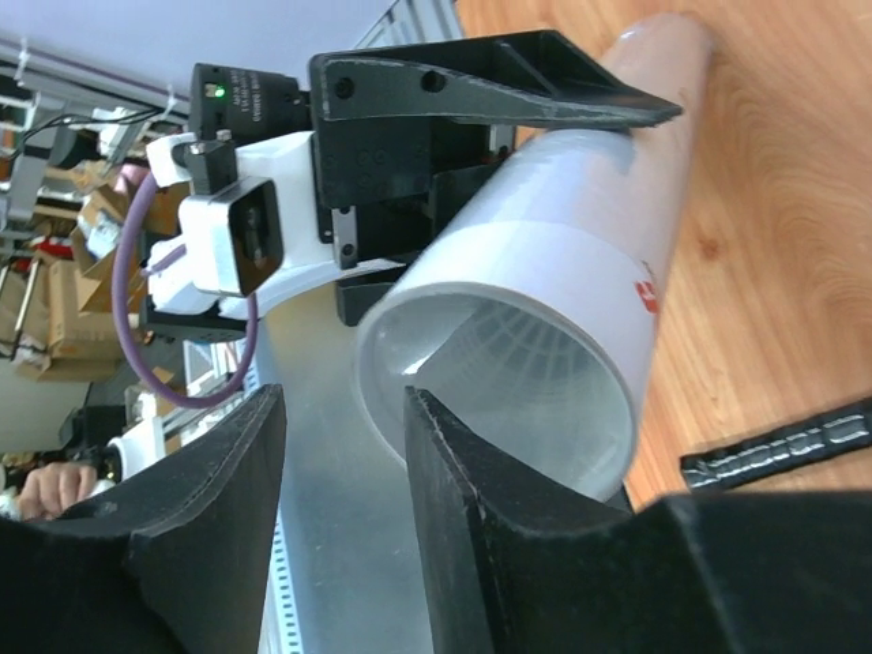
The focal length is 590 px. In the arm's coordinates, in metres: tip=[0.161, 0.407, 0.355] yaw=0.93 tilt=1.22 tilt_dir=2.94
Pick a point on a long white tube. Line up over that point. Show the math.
Long white tube: pixel (542, 271)
Where the gripper would land: (751, 399)
Offset right in the image ≈ 0.055 m, ignoring height (the point only appears left of the landing spot because of the viewpoint)
Offset up in the image ≈ 0.023 m
Image right, in the arm's axes = (cos(yaw), sin(yaw)) = (cos(0.93), sin(0.93)) = (0.598, 0.802)
Image up, in the arm's axes = (-sin(yaw), cos(yaw)) = (-0.802, 0.598)
Move = offset right · image right + offset up · image up = 0.055 · (0.598, 0.802) + 0.023 · (-0.802, 0.598) = (0.014, 0.058) m
Target = tip + move = (0.161, 0.407) + (0.014, 0.058) = (0.175, 0.465) m
Length of the move = √(0.014² + 0.058²) = 0.060 m
Lined up to begin with (within 0.02 m)? 0.060 ≥ 0.02, so no
